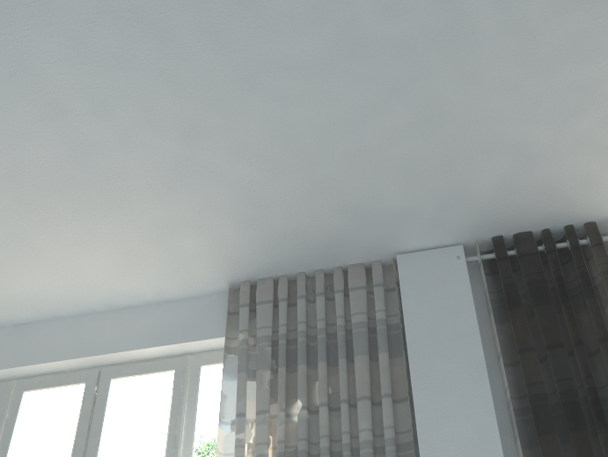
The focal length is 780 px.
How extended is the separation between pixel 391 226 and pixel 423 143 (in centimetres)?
61

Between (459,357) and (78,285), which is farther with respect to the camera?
(78,285)

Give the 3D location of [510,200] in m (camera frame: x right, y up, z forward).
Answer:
(1.09, 0.15, 4.06)

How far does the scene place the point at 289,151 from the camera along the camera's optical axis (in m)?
3.79

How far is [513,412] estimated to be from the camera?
3.57 metres

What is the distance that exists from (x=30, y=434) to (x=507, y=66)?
126 inches

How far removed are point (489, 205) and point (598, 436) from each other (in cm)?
128

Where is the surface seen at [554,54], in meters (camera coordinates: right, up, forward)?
(1.10, 0.76, 3.37)

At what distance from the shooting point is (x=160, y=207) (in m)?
4.07

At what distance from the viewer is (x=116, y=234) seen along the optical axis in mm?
4227

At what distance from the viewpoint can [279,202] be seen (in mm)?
4058

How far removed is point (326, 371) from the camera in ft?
13.2

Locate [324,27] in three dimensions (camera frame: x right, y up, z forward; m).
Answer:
(0.09, 0.84, 3.27)

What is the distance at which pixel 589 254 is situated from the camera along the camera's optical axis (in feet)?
13.7

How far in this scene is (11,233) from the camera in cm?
421

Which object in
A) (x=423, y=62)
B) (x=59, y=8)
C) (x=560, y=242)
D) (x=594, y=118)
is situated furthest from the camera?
(x=560, y=242)

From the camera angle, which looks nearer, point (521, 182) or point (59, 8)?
point (59, 8)

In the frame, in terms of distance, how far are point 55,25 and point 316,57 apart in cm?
108

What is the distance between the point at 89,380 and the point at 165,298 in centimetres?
63

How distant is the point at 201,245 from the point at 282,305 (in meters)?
0.56

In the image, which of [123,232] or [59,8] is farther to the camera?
[123,232]

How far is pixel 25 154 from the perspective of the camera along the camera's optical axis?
3791 millimetres

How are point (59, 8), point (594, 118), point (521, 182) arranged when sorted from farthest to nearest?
point (521, 182), point (594, 118), point (59, 8)
